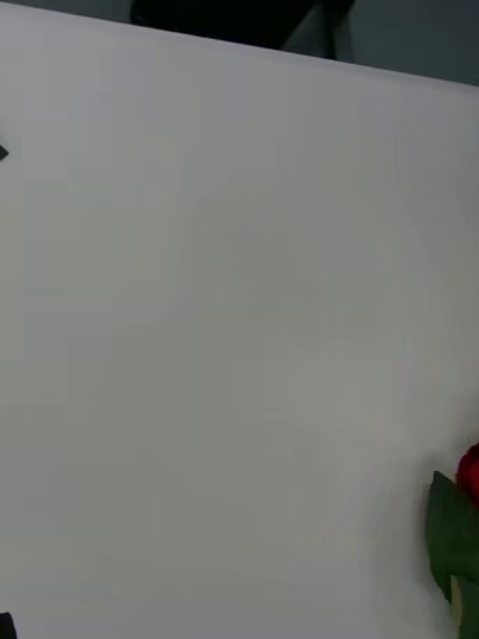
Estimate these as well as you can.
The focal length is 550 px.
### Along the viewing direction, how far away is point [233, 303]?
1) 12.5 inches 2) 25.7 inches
1) 12.5 inches

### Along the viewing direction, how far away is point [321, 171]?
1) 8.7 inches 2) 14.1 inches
2) 14.1 inches

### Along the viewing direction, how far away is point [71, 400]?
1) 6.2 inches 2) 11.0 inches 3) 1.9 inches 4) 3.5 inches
2) 11.0 inches

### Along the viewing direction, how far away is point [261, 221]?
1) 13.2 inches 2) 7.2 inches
1) 13.2 inches

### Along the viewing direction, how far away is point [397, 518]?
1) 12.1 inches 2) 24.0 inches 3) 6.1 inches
1) 12.1 inches

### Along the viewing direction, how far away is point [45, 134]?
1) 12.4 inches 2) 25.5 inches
1) 12.4 inches

